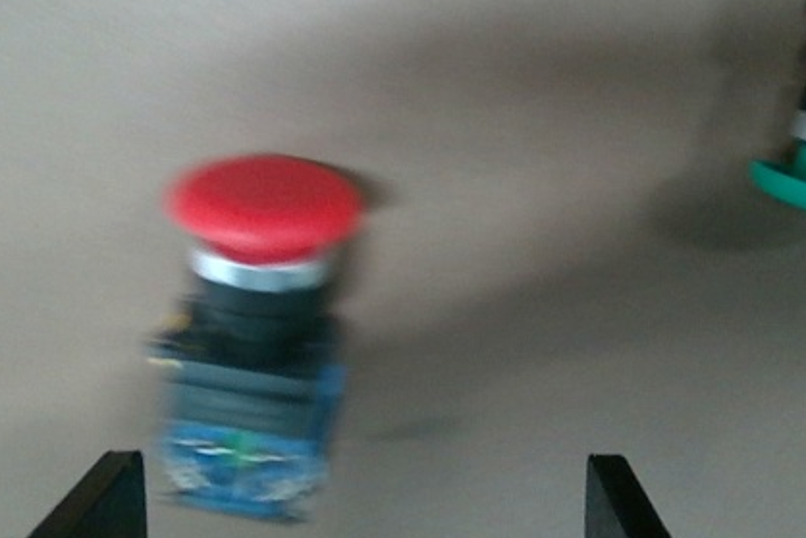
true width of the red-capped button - 3.8 cm
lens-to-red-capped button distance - 16.1 cm
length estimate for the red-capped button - 8.4 cm
